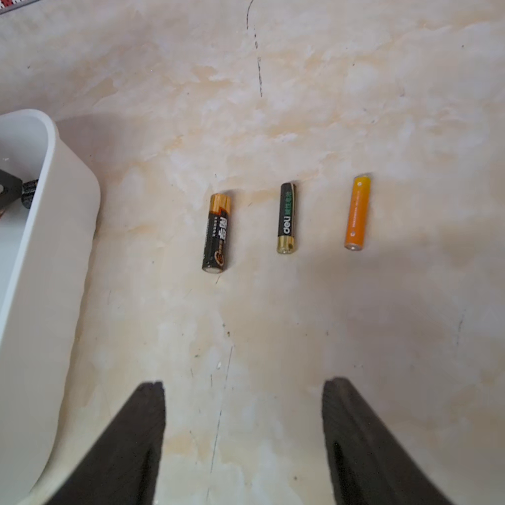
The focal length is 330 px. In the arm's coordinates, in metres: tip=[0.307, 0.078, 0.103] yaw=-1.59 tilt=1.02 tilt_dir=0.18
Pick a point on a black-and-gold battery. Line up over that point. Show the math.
Black-and-gold battery: at (217, 228)
Where the gripper would land: (296, 415)
Gap right in the image: about -0.041 m
Gap up in the image: about 0.100 m
Image right, in the arm's axes = (cos(yaw), sin(yaw)) = (cos(-1.59), sin(-1.59)) = (-0.019, -1.000)
Image up, in the arm's axes = (-sin(yaw), cos(yaw)) = (1.000, -0.019)
Move = gap right * image right + gap up * image up = -0.041 * (-0.019, -1.000) + 0.100 * (1.000, -0.019) = (0.101, 0.039) m
Goal = tip + move = (0.307, 0.078) + (0.101, 0.039) = (0.408, 0.117) m
Distance to move = sqrt(0.101^2 + 0.039^2) = 0.108 m
Lined up before the move (within 0.02 m)? 0.108 >= 0.02, so no
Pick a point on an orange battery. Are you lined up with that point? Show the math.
Orange battery: at (363, 180)
Where the gripper would land: (296, 415)
Gap right in the image: about 0.053 m
Gap up in the image: about 0.118 m
Image right, in the arm's axes = (cos(yaw), sin(yaw)) = (cos(-1.59), sin(-1.59)) = (-0.019, -1.000)
Image up, in the arm's axes = (-sin(yaw), cos(yaw)) = (1.000, -0.019)
Move = gap right * image right + gap up * image up = 0.053 * (-0.019, -1.000) + 0.118 * (1.000, -0.019) = (0.117, -0.055) m
Goal = tip + move = (0.307, 0.078) + (0.117, -0.055) = (0.424, 0.023) m
Distance to move = sqrt(0.117^2 + (-0.055)^2) = 0.129 m
Lined up (within 0.02 m)? 0.129 >= 0.02, so no
